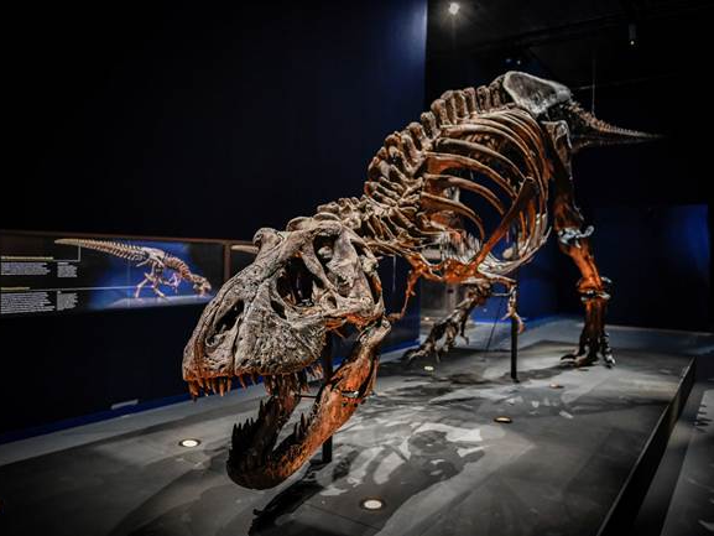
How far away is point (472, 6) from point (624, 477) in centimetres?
848

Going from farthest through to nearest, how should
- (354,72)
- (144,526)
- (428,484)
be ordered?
(354,72), (428,484), (144,526)

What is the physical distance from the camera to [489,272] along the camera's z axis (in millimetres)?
5665

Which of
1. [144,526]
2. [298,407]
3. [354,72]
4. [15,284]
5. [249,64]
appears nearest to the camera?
[144,526]

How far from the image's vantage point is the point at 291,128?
6626mm

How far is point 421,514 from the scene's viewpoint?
3.02 meters

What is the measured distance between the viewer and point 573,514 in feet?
9.89

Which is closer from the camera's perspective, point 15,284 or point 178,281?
point 15,284

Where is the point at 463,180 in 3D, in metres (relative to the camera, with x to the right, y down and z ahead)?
(0.86, -0.71, 4.35)

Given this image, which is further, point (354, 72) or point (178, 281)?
point (354, 72)

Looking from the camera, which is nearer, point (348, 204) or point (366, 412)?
point (348, 204)

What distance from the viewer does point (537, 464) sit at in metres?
3.75

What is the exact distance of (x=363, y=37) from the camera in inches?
302

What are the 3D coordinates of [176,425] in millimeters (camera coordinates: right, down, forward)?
(-1512, 1316, 4577)

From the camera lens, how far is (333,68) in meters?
7.21

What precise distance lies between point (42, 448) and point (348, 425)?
2.35 m

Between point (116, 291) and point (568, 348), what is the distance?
6.73m

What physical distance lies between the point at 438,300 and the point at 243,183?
7.19m

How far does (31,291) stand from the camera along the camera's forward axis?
4.37 meters

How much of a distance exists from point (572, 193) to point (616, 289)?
289 inches

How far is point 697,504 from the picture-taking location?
3.70 metres

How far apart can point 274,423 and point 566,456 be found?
2332 millimetres

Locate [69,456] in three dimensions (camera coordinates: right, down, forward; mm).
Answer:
(-2032, 1332, 3884)
